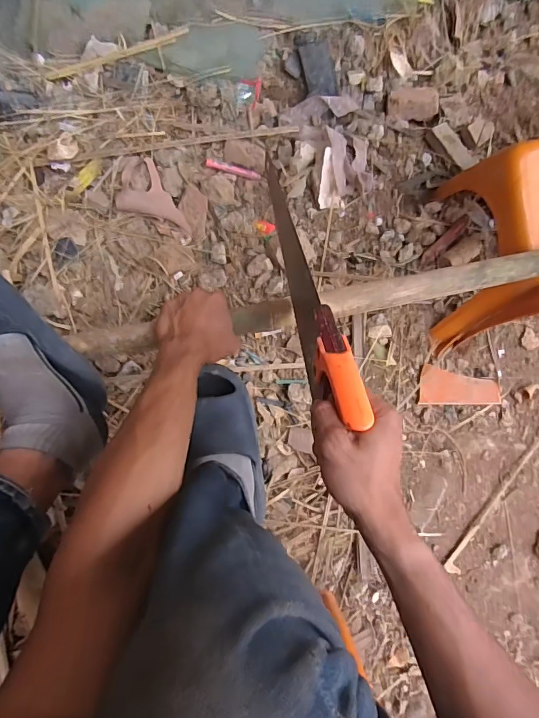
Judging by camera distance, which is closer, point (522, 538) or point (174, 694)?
point (174, 694)

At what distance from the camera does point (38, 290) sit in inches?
24.62

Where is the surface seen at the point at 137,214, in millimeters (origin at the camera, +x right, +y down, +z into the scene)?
(-213, -232, 685)

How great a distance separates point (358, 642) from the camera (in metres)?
0.679

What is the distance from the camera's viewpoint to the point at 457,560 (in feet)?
2.367

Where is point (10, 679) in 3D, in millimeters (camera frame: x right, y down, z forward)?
(-147, 181, 245)

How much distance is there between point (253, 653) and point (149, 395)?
0.287 metres

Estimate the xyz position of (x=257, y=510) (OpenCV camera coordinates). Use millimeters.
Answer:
(-19, 230, 653)

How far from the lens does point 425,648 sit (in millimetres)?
332

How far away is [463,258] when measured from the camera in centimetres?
75.6

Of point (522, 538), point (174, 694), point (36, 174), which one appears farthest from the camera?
point (522, 538)

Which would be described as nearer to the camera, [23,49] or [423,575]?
[423,575]

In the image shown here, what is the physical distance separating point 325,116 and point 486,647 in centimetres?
81.0

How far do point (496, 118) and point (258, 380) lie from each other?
702mm

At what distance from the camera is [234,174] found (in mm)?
746

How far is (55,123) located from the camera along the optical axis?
0.683 meters

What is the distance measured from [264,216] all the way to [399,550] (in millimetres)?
590

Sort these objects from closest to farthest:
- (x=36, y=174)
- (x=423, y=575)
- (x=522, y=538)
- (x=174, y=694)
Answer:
(x=174, y=694)
(x=423, y=575)
(x=36, y=174)
(x=522, y=538)

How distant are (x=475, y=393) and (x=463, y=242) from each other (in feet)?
0.904

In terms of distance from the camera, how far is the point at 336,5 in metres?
0.769

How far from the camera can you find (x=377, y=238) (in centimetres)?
76.0

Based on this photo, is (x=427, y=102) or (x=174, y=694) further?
(x=427, y=102)

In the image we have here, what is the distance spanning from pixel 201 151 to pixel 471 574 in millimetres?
850
